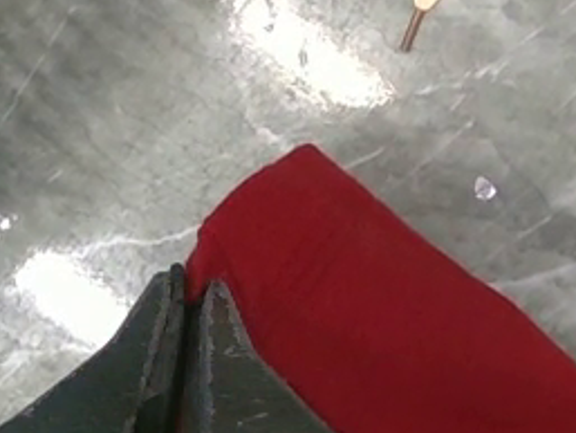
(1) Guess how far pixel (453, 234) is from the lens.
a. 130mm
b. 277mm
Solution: b. 277mm
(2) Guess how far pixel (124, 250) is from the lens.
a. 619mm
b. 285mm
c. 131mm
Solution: b. 285mm
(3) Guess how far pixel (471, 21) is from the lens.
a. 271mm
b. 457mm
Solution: a. 271mm
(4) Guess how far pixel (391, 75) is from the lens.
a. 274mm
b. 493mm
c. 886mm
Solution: a. 274mm
